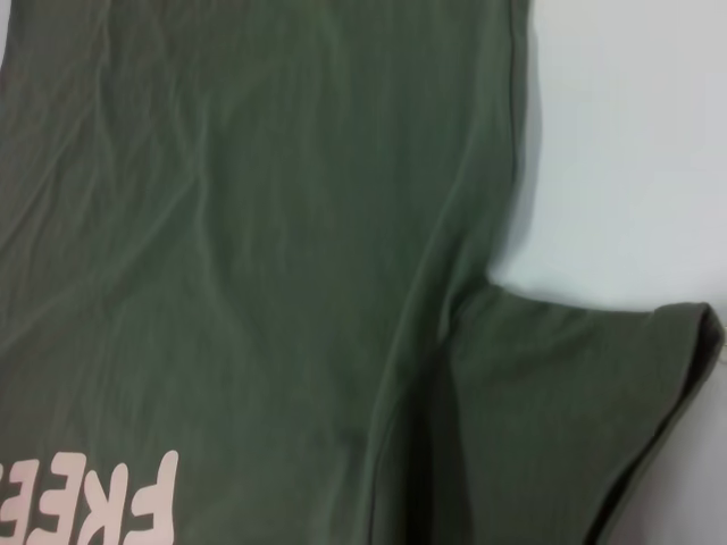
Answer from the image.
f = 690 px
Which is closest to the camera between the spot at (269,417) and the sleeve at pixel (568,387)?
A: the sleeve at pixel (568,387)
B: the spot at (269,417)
A
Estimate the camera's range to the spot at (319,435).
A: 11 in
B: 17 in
A
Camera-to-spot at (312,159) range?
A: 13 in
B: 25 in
A
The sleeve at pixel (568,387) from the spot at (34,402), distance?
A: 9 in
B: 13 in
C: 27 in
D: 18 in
B
